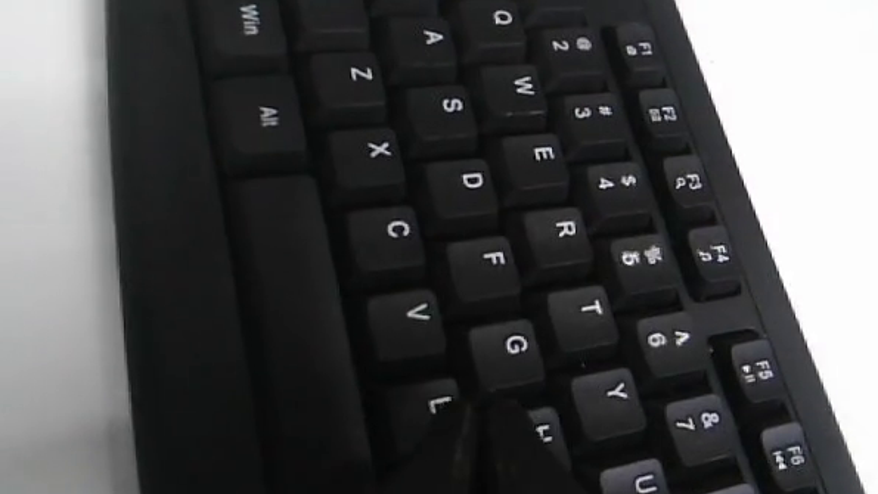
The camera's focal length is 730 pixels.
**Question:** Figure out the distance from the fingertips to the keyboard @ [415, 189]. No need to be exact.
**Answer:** The gap is 7 cm.

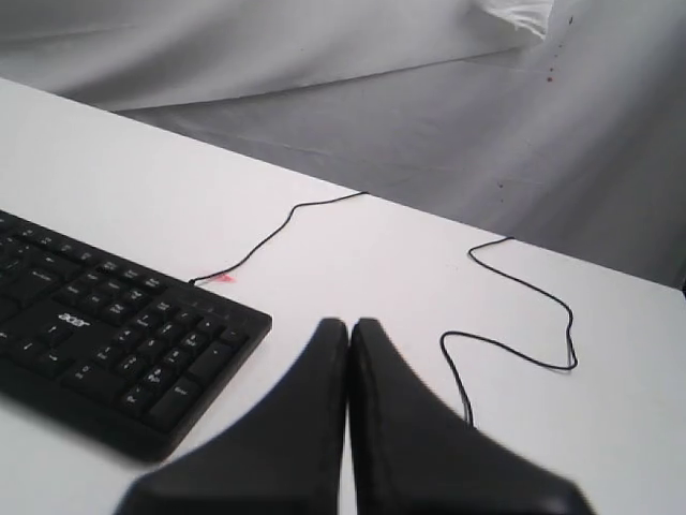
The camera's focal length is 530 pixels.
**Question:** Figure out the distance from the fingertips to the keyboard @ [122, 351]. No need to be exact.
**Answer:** The gap is 27 cm.

